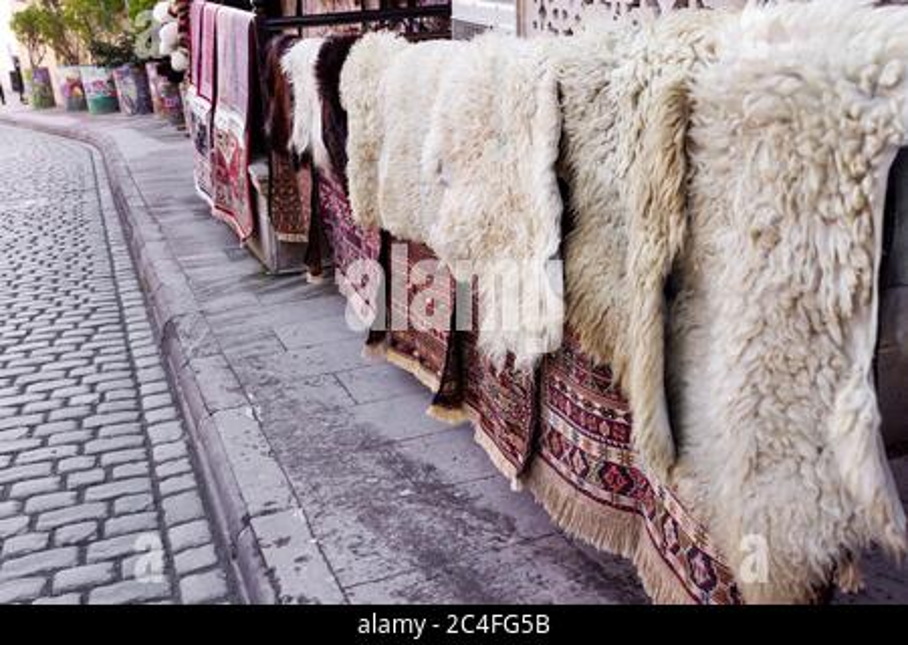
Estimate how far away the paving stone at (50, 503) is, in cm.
382.1
